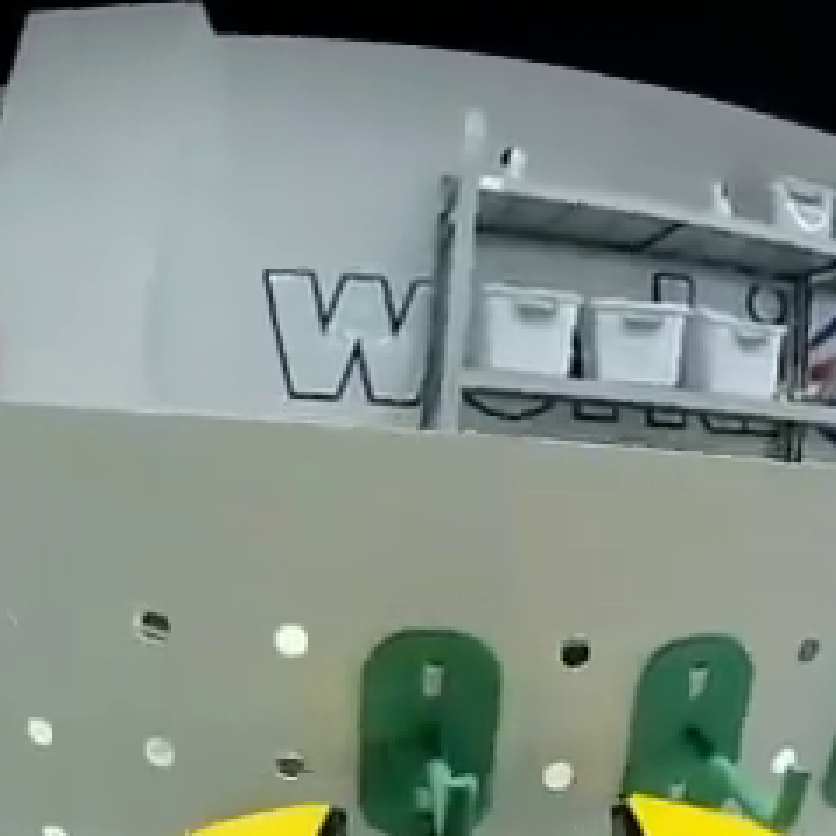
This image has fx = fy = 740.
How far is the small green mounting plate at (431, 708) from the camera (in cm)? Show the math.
Real span: about 2.5 cm
Opposite edges: (360, 732), (496, 736)
Apparent span = sqrt((496 - 360)^2 + (736 - 732)^2) = 136 px
Depth = focal length * real span / apparent span = 740 * 2.5 / 136 = 13.6 cm
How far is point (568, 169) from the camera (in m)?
2.689
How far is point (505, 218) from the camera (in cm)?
235.0
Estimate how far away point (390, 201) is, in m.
2.596
